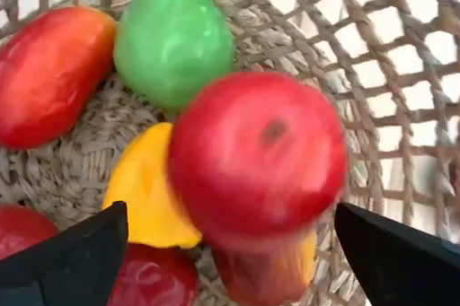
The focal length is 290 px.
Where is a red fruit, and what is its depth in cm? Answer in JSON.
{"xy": [258, 162], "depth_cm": 12.5}
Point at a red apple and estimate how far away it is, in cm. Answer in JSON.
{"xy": [154, 294], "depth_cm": 18.0}
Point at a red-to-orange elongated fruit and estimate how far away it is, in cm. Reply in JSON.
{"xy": [48, 67], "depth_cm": 18.1}
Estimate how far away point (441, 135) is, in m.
0.157
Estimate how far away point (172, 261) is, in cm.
19.1
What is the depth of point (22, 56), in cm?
17.6
